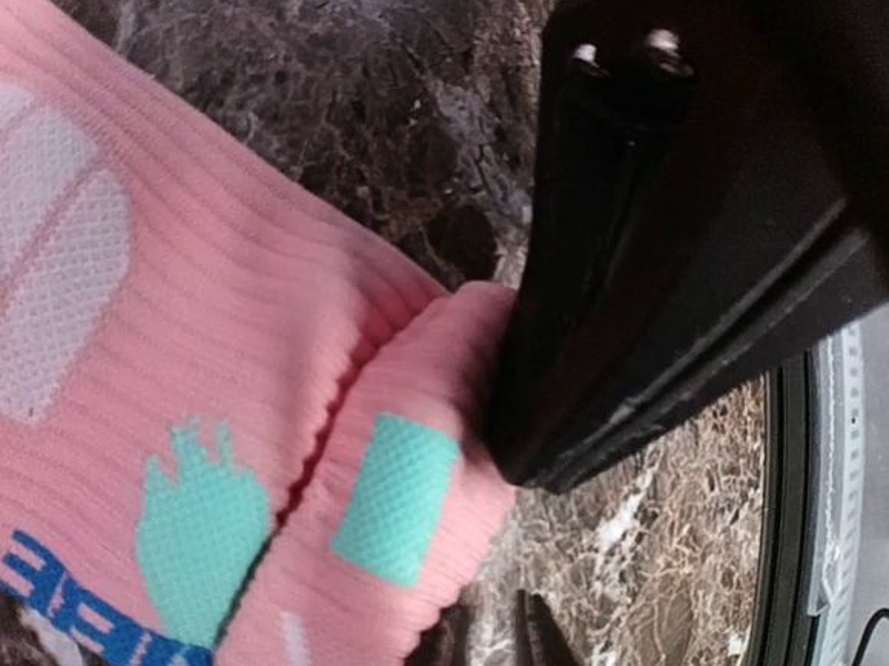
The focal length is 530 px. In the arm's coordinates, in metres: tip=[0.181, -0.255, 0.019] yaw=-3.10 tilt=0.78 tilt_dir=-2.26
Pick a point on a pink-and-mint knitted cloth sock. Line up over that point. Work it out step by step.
Pink-and-mint knitted cloth sock: at (254, 493)
Spot straight below the gripper: (467, 604)
Error right in the image ≈ -0.044 m
Error up in the image ≈ 0.030 m
Image right, in the arm's axes = (cos(yaw), sin(yaw)) = (cos(-3.10), sin(-3.10)) = (-0.999, -0.042)
Image up, in the arm's axes = (-sin(yaw), cos(yaw)) = (0.042, -0.999)
Move = error right × image right + error up × image up = -0.044 × (-0.999, -0.042) + 0.030 × (0.042, -0.999) = (0.045, -0.028) m
Target = tip + move = (0.181, -0.255) + (0.045, -0.028) = (0.226, -0.283) m
Length of the move = √(0.045² + (-0.028)²) = 0.053 m
Lined up before the move (within 0.02 m)? 0.053 ≥ 0.02, so no
